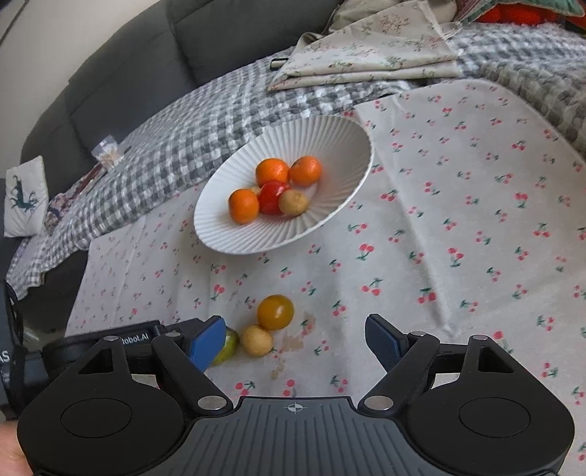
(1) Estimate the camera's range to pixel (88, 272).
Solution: 0.476m
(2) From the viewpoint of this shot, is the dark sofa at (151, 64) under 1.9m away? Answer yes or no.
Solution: yes
